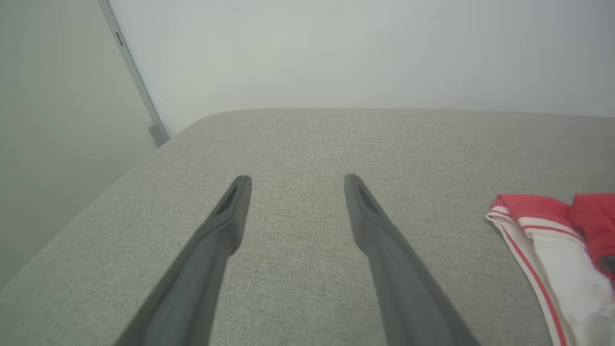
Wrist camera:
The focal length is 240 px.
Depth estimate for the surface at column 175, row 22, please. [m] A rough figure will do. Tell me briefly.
It's about 0.62 meters away.

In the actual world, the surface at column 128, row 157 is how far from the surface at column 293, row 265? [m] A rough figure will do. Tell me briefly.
0.80 meters or so.

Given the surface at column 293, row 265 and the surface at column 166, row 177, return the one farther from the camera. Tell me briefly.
The surface at column 166, row 177 sits farther back.

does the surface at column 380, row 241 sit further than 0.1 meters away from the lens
no

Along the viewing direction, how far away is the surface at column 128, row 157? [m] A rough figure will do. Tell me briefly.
It's about 0.75 meters away.

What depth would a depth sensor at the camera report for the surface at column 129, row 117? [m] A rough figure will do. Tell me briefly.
The surface at column 129, row 117 sits about 0.74 meters away.

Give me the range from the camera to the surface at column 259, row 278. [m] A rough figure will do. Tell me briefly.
About 0.19 meters.

